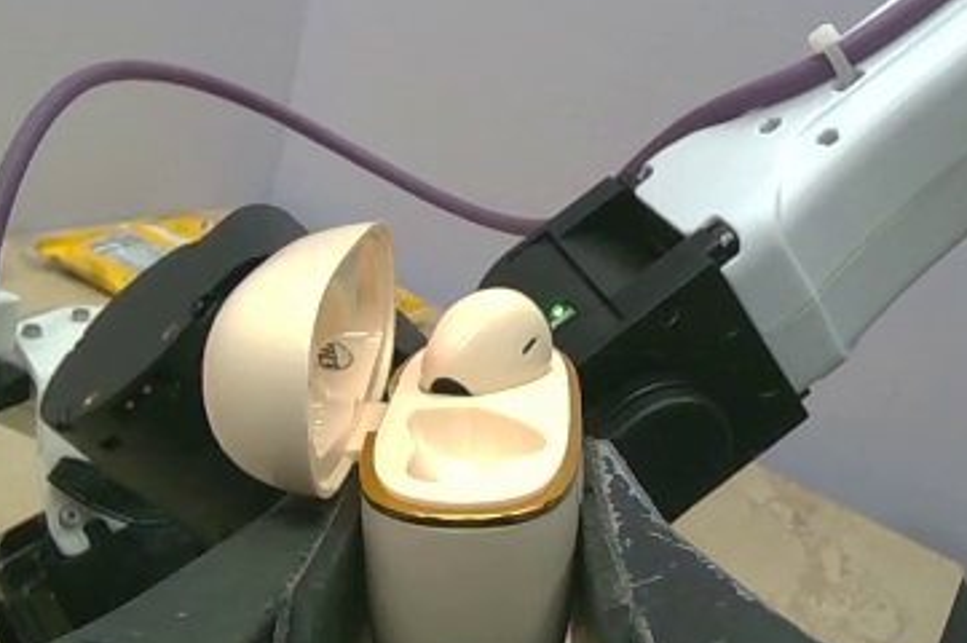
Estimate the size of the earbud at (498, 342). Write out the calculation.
True size ≈ 1.5 cm
Edges: (427, 342), (550, 342)
Size in pixels = 550 − 427 = 123 px
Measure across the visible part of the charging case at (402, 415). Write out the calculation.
True size ≈ 5.1 cm
Edges: (284, 250), (563, 640)
Size in pixels = √((563 − 284)² + (640 − 250)²) = 480 px
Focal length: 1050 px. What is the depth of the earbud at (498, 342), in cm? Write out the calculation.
Depth = focal length × true size / size in pixels = 1050 × 1.5 / 123 = 12.8 cm
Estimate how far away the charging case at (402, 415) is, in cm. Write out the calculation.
Depth = focal length × true size / size in pixels = 1050 × 5.1 / 480 = 11.2 cm
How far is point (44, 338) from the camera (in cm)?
29.8
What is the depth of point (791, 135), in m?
0.264
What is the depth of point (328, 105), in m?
0.979
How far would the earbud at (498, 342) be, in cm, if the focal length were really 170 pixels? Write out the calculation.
Depth = focal length × true size / size in pixels = 170 × 1.5 / 123 = 2.1 cm
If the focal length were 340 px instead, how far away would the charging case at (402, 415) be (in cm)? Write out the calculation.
Depth = focal length × true size / size in pixels = 340 × 5.1 / 480 = 3.6 cm
